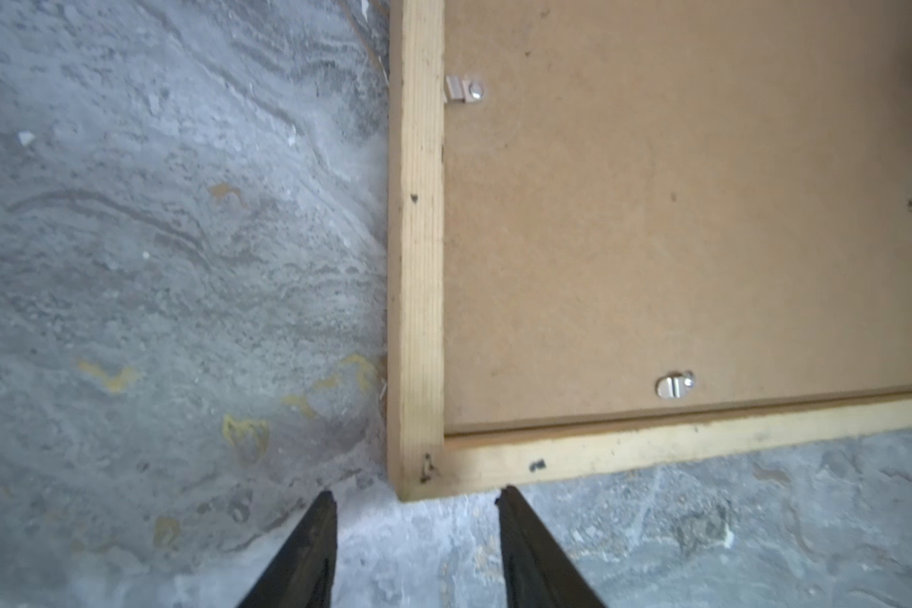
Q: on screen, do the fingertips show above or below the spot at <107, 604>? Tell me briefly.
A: In the picture, the fingertips are above the spot at <107, 604>.
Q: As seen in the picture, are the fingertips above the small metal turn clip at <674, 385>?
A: no
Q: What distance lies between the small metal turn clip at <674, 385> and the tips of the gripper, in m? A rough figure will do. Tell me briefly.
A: roughly 0.12 m
